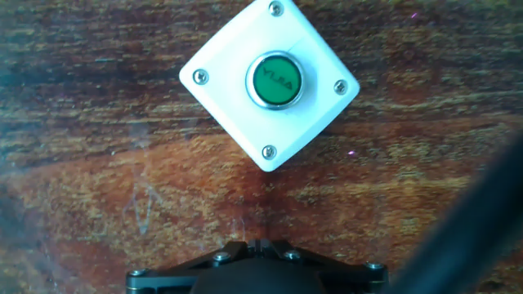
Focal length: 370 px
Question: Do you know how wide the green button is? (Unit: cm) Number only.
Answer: 2.4

